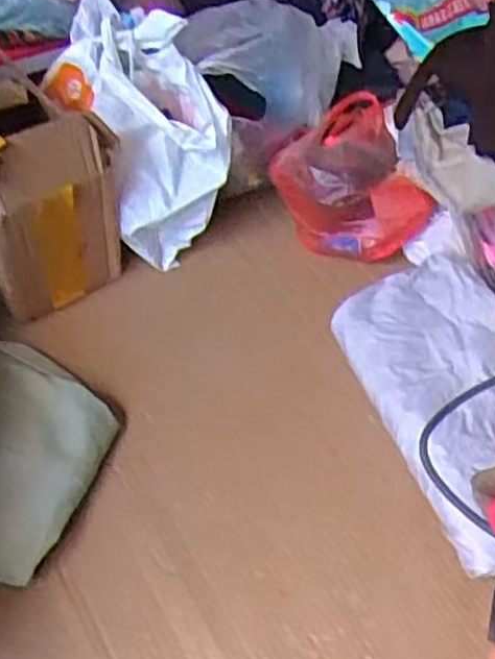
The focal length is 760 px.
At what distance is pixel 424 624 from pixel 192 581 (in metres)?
0.211

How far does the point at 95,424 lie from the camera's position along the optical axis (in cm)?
75.2

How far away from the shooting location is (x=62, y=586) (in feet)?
2.205

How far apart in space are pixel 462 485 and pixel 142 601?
308 millimetres

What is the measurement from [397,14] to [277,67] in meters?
0.278

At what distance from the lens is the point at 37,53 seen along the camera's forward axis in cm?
106.5

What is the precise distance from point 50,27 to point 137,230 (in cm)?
32.7

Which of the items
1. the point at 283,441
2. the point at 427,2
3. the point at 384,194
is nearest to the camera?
the point at 283,441

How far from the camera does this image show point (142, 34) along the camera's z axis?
2.813 feet

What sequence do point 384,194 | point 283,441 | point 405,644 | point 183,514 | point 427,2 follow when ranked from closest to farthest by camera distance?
1. point 405,644
2. point 183,514
3. point 283,441
4. point 384,194
5. point 427,2

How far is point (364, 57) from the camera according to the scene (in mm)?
1095

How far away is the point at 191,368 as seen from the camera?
34.01 inches

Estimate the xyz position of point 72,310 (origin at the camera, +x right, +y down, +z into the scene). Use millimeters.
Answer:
(-202, -22, 892)

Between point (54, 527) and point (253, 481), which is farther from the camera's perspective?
point (253, 481)

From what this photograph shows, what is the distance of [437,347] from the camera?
0.809 m

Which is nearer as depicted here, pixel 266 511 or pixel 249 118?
pixel 266 511

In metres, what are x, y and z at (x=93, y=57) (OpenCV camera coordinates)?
(-0.177, -0.312, 0.896)

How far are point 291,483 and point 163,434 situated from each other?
0.144 metres

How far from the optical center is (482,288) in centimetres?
83.9

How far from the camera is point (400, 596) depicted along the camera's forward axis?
2.238 ft

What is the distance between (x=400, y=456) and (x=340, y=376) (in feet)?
0.430

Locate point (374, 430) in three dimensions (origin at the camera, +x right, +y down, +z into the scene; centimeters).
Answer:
(13.5, 10.7, 80.6)

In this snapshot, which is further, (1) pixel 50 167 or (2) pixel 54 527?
(1) pixel 50 167
